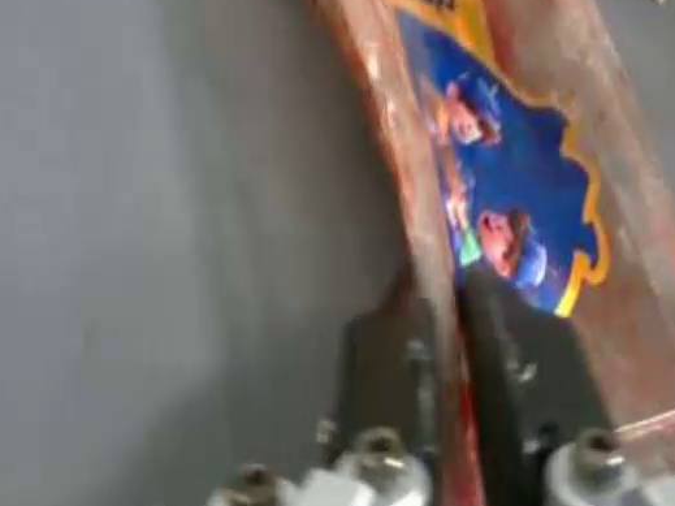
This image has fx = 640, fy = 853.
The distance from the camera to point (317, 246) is 0.141 m.
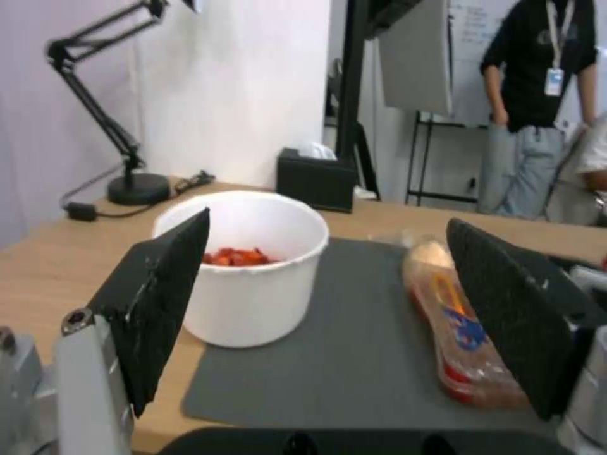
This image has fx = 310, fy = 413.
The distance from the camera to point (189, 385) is 0.322 m.
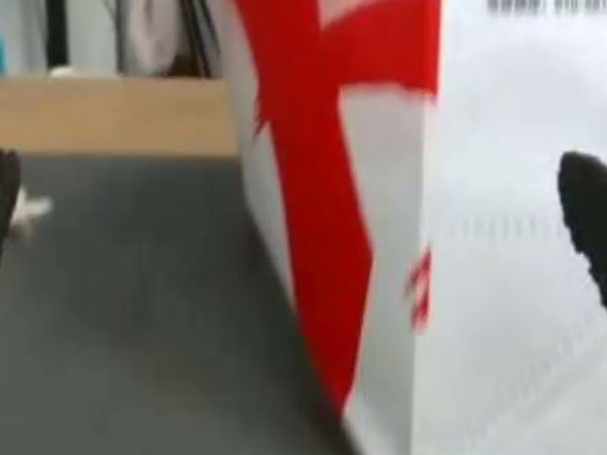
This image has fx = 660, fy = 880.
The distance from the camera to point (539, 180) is 0.244 m.
